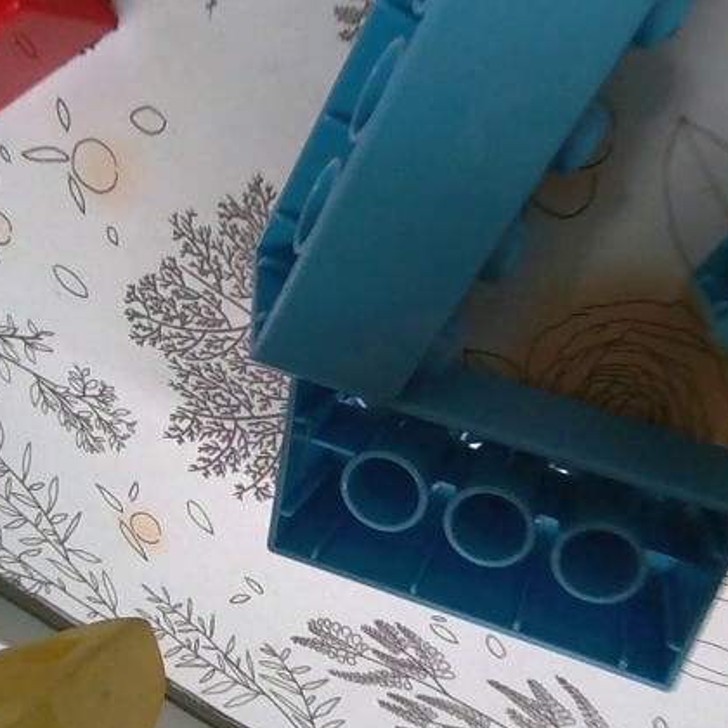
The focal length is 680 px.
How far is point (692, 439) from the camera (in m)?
0.102
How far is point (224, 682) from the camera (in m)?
0.151
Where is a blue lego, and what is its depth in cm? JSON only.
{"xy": [569, 526], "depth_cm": 9.3}
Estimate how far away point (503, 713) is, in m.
0.135
